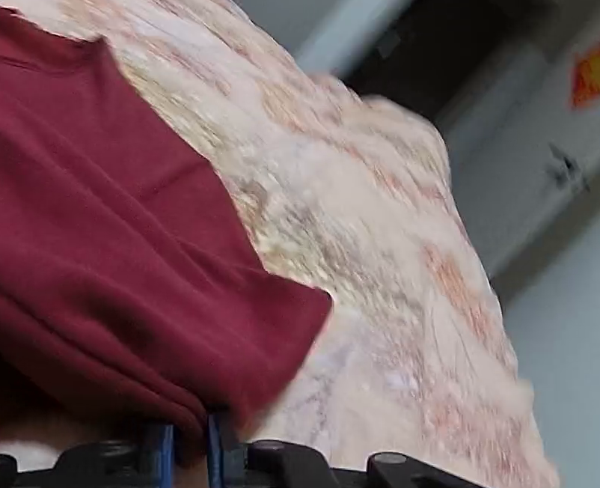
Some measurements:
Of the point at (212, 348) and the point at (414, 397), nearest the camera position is the point at (212, 348).
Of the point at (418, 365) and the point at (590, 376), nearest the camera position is the point at (418, 365).
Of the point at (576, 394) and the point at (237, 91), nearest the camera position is the point at (237, 91).
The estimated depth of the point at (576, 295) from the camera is 198.5 cm.
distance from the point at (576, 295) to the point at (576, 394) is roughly 48.6 cm
